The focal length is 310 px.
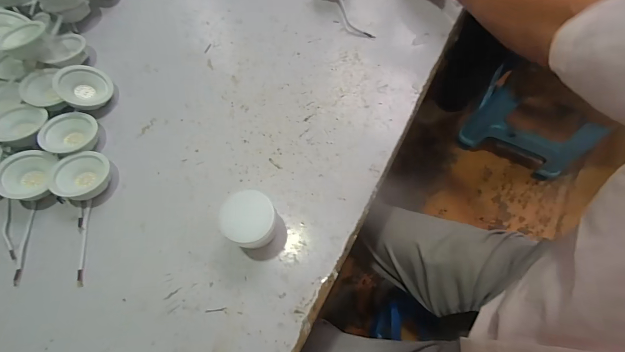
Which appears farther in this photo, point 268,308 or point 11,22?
point 11,22

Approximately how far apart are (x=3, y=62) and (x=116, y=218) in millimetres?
321

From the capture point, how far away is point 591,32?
29.0 centimetres

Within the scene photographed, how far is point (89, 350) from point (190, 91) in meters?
0.36

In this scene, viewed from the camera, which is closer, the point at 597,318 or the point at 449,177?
the point at 597,318

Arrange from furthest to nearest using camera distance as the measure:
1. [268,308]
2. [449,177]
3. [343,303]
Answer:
[449,177] > [343,303] > [268,308]

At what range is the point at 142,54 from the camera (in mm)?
519

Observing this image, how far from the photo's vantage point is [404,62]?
48.3 cm

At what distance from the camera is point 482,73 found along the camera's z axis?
3.881 ft

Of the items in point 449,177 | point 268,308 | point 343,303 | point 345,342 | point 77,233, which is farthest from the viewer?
point 449,177

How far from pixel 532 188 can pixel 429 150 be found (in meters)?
0.38

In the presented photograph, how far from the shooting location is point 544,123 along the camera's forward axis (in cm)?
123.2

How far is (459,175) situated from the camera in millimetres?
1191

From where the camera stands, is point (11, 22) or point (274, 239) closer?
point (274, 239)

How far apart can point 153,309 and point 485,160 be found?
1.20 m

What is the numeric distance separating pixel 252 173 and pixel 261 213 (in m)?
0.10

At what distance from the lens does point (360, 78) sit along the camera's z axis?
1.564 ft

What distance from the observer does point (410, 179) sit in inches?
47.58

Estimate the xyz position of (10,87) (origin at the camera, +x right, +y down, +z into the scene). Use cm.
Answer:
(-45.7, -13.4, 47.5)

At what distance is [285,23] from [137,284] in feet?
1.45

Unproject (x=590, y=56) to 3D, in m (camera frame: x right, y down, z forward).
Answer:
(0.242, -0.104, 0.273)

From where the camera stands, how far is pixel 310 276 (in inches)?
14.99

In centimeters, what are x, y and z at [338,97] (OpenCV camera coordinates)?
(3.8, -11.6, 46.7)
